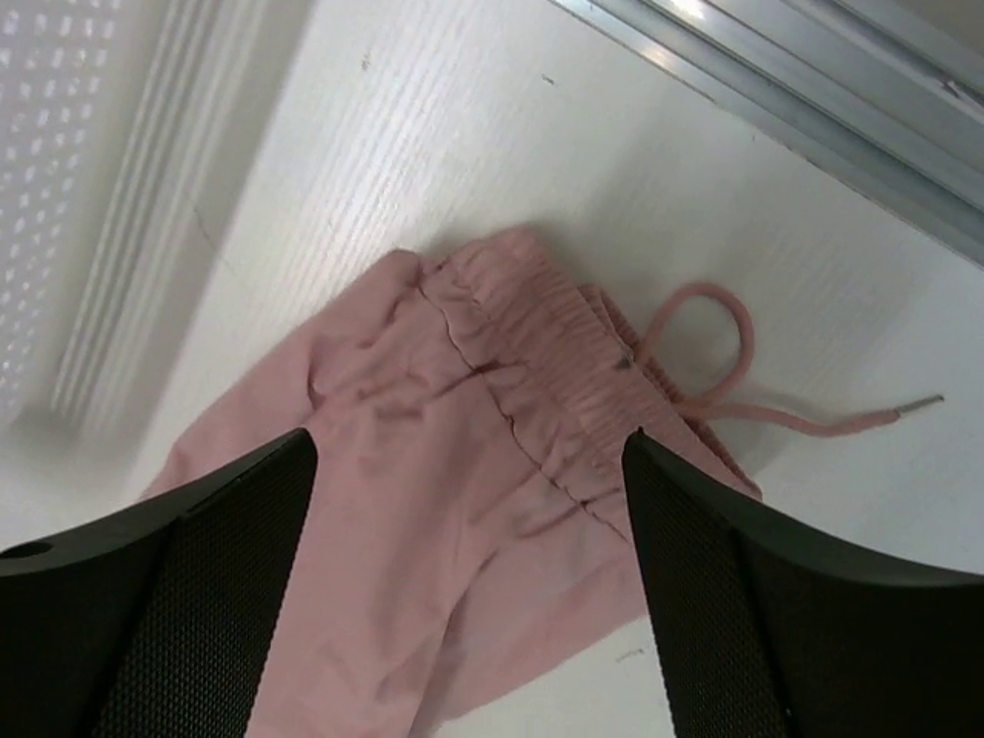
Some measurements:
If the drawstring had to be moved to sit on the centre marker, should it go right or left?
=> left
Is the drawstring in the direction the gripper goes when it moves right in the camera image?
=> yes
